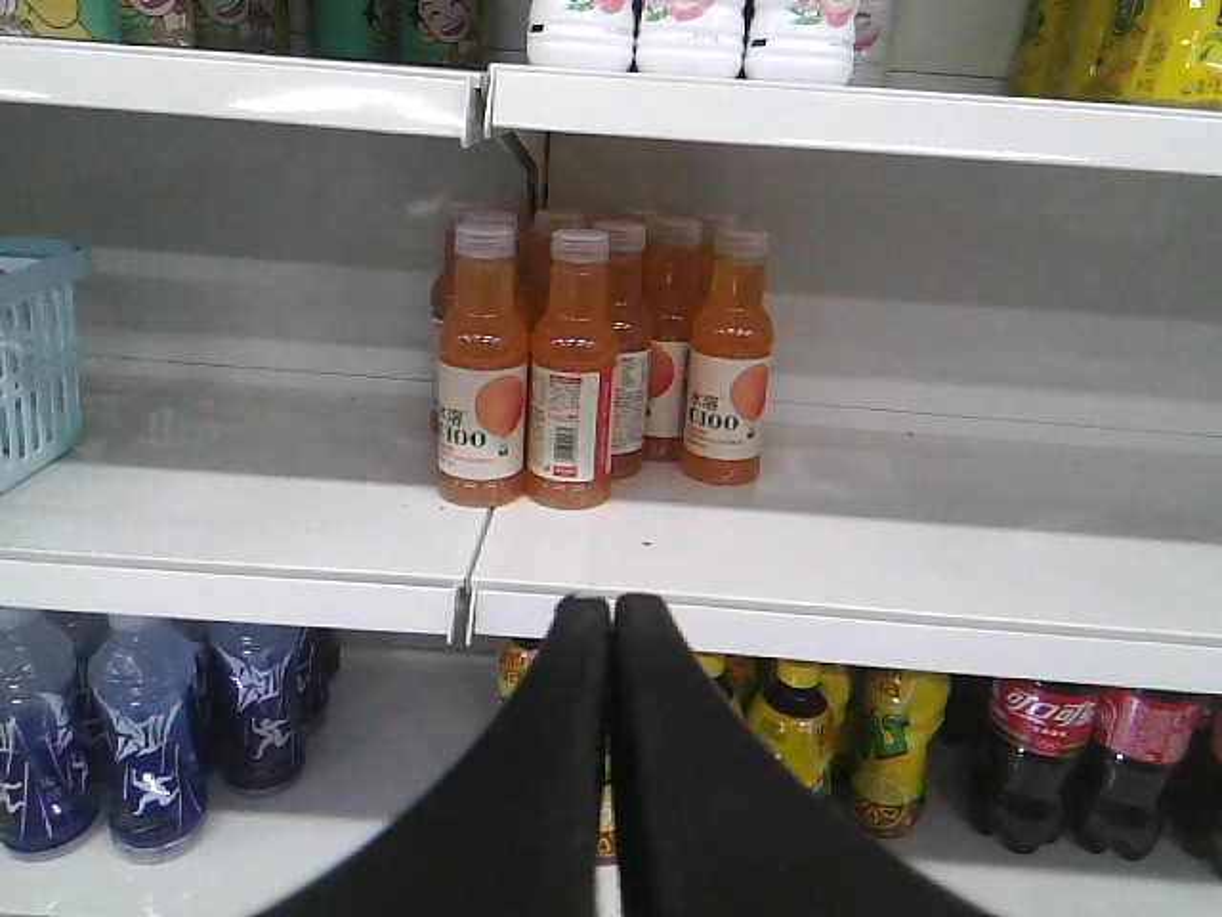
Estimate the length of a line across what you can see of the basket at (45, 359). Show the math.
True span ~ 16.5 cm
Endpoints: (45, 239), (45, 465)
Apparent span = 465 - 239 = 226 px
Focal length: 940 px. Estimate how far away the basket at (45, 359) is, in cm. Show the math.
Distance from the camera = focal length * true span / apparent span = 940 * 16.5 / 226 = 68.6 cm
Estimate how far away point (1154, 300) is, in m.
0.84
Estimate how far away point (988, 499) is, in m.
0.75
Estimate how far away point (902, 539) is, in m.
0.67
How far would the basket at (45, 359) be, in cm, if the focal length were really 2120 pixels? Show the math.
Distance from the camera = focal length * true span / apparent span = 2120 * 16.5 / 226 = 154.8 cm
